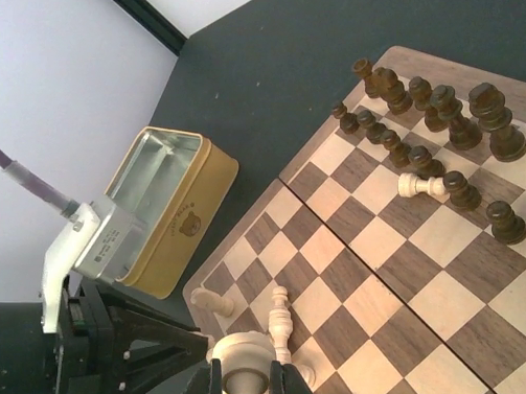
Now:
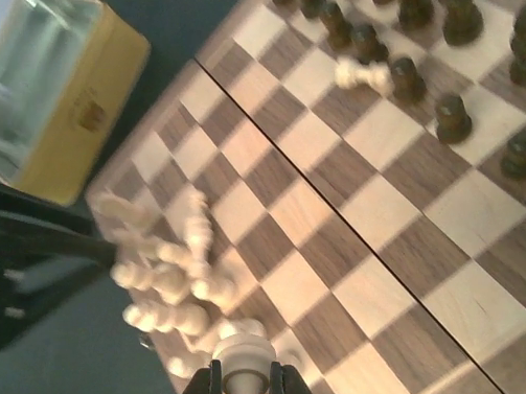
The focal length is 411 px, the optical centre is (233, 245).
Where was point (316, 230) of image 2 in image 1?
[387, 320]
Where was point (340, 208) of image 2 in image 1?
[408, 300]
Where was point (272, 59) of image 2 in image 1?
[343, 175]
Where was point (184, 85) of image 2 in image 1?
[268, 198]
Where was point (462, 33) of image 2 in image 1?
[508, 150]
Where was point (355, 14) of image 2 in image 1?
[411, 137]
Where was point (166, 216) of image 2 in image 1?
[252, 308]
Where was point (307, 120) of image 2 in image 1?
[376, 225]
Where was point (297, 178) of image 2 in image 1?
[368, 274]
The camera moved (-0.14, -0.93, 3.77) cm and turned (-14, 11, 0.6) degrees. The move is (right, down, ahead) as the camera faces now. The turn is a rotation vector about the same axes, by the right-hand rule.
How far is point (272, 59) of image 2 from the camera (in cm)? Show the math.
In image 1: (343, 175)
Lens distortion: small
Without the rotation = (343, 175) rotated by (14, -11, -0.6) degrees = (265, 68)
Parallax in y = 68 − 59 = 9 px, too small to triangulate
Depth by eye ≈ 26.3 cm
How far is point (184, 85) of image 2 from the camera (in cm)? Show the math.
In image 1: (268, 198)
Lens distortion: small
Without the rotation = (268, 198) rotated by (14, -11, -0.6) degrees = (187, 91)
Parallax in y = 91 − 85 = 6 px, too small to triangulate
Depth by eye ≈ 30.4 cm
